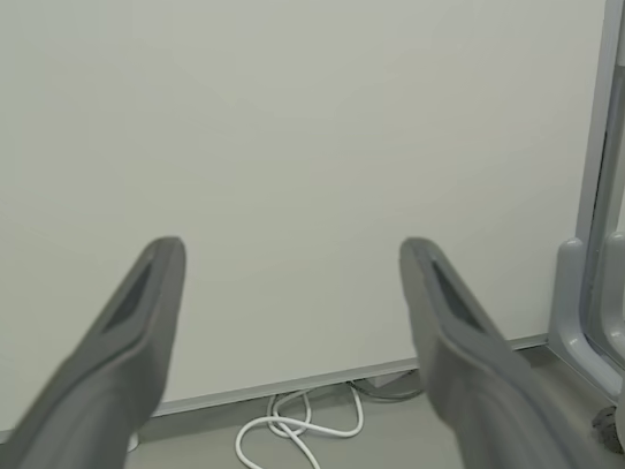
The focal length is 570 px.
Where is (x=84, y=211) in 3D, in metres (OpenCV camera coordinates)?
(-0.274, -0.028, 0.676)

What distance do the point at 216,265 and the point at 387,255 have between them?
0.770ft

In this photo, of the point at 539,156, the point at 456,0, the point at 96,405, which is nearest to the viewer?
the point at 96,405

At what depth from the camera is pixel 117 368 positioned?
77 mm

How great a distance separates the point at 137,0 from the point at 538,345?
77.2cm

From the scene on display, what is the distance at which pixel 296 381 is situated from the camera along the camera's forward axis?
2.757 ft

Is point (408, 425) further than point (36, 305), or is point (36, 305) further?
point (408, 425)

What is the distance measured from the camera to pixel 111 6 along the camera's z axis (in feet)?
1.946

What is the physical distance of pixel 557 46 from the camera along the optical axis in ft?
2.341

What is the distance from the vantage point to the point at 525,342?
900 millimetres

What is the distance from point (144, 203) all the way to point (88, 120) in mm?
117

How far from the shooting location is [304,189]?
0.722 metres

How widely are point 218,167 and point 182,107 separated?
8.4 centimetres

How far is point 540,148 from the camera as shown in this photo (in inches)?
30.18

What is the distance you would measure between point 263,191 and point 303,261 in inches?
4.53

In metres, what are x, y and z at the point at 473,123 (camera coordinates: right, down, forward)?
(0.214, -0.146, 0.732)

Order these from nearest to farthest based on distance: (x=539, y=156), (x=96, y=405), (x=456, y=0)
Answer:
(x=96, y=405) < (x=456, y=0) < (x=539, y=156)

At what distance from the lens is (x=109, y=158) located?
2.157 feet

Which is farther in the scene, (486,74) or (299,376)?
(299,376)

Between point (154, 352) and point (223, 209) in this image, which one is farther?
point (223, 209)

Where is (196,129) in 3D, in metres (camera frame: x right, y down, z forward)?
(-0.136, -0.125, 0.665)

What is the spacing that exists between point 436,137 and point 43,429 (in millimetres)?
708

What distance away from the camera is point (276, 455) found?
0.810 m
